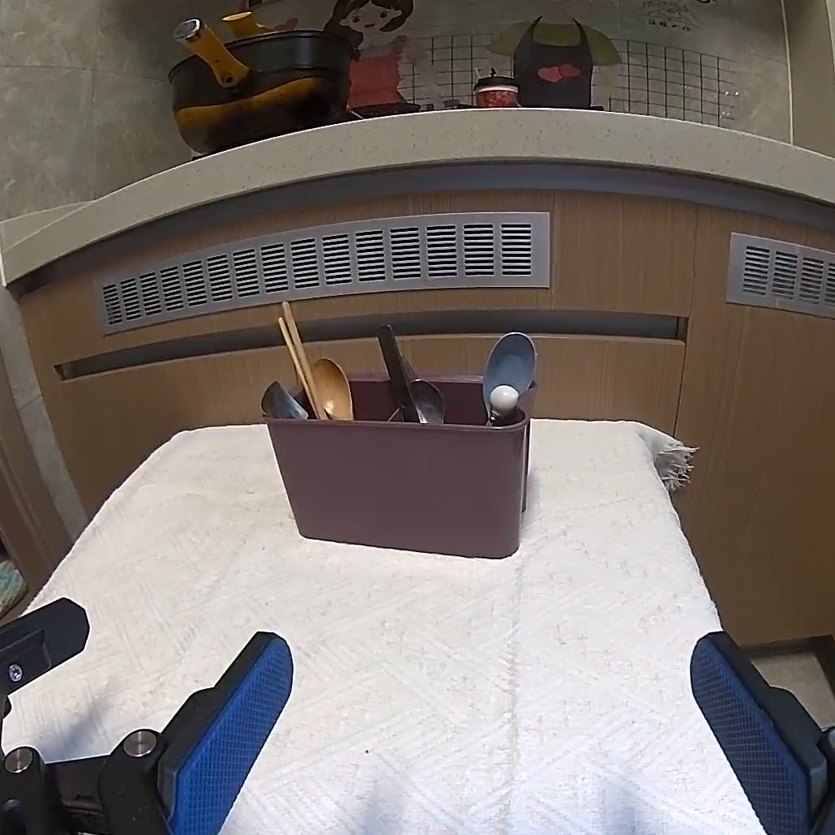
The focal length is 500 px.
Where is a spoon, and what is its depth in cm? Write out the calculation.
Pixel: (509, 365)
Opposite edges: (485, 368), (533, 376)
Size in the image = √((533 − 485)² + (376 − 368)²) = 49 px
True size ≈ 3.5 cm
Distance = focal length × true size / size in the image = 500 × 3.5 / 49 = 35.7 cm
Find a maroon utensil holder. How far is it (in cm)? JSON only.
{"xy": [370, 481], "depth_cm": 33.8}
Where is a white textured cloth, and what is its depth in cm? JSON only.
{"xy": [491, 778], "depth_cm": 21.7}
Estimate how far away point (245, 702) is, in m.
0.08
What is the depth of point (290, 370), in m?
0.54
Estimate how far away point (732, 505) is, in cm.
61.0
